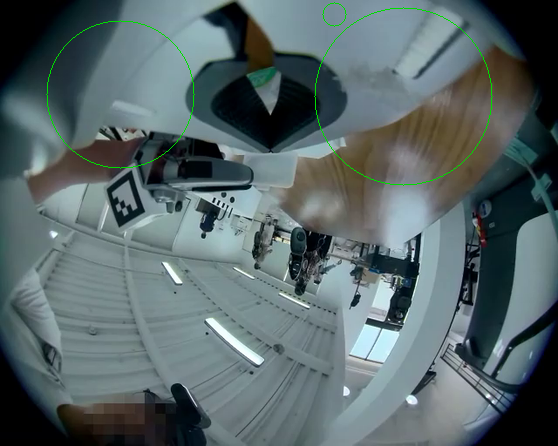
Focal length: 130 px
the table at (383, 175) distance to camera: 0.21 m.
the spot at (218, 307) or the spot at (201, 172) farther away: The spot at (218, 307).
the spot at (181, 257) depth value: 3.98 m.
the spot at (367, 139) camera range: 0.16 m.
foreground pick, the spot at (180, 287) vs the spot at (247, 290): The spot at (180, 287).
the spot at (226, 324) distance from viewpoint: 2.22 m.
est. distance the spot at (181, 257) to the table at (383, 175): 5.33 m.
